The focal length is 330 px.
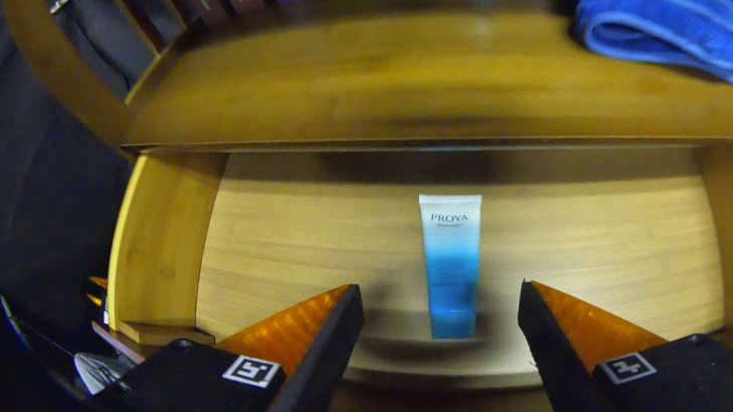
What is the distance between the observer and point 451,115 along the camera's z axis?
6.20 inches

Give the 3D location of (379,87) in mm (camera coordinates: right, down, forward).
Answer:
(5, -77, 178)

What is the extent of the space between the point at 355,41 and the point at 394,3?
62 millimetres

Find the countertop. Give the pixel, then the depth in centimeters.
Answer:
(435,77), 17.1 centimeters

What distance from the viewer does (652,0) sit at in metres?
0.093

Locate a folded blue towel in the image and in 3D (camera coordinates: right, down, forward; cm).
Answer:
(667, 1), at (15.8, -12.5, 8.7)

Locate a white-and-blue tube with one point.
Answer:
[451,265]

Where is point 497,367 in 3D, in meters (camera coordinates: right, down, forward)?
(0.078, 0.129, 0.187)

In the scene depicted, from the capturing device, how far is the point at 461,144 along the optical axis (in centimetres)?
15.3

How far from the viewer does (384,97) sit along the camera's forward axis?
0.174m

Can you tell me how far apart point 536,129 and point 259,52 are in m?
0.211

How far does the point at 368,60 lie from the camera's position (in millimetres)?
191

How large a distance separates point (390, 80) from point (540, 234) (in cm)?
15.8

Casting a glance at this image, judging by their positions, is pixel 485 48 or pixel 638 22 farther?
pixel 485 48

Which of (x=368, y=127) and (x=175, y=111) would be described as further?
(x=175, y=111)

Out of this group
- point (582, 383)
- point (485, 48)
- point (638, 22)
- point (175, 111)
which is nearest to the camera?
point (582, 383)

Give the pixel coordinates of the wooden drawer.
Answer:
(163, 238)

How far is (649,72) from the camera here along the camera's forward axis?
0.129 m

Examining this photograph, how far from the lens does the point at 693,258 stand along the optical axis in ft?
0.530

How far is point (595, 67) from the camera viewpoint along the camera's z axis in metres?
0.144

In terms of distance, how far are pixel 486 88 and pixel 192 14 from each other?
1.045ft
